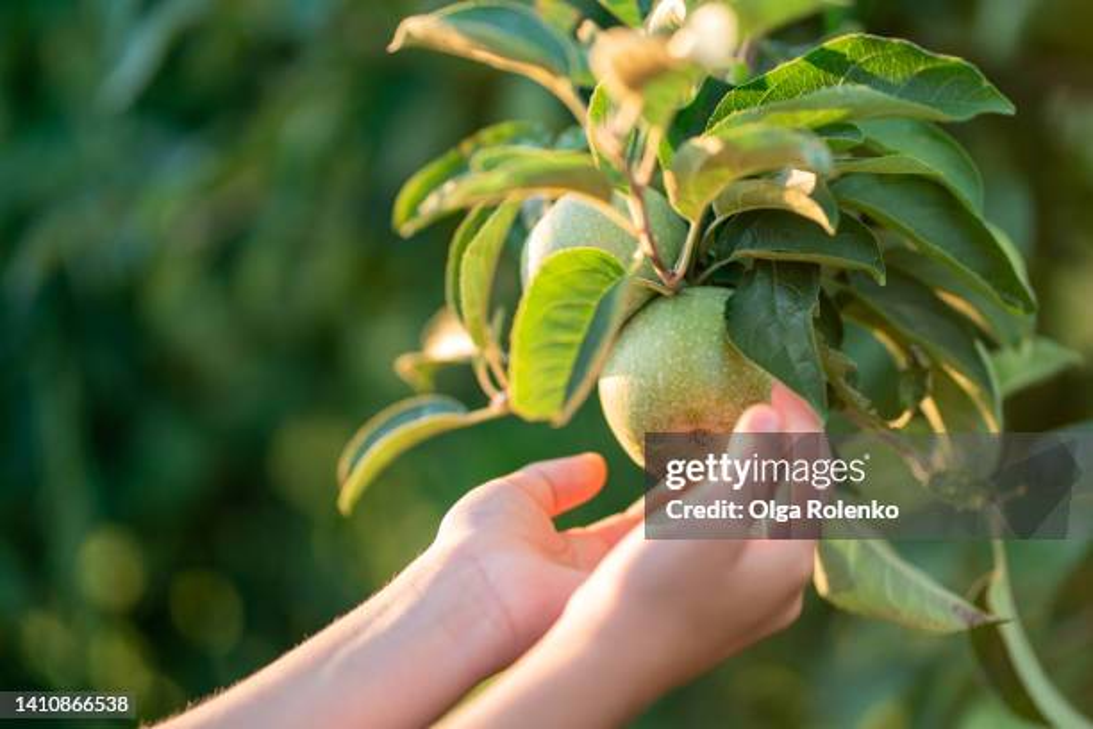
Input: From where this photo was taken, how far away is the green leaf seen at x=863, y=88? No need to be exact. Tell me briefly.
Output: 26 inches.
Input: how long is the thing, the apple stem seen at x=688, y=251
No need to be exact. Tell me briefly.
Output: Estimated 1 inch.
Input: Would the green apple seen at x=677, y=372 make it through a 4.3 inches-wide passage?
Output: yes
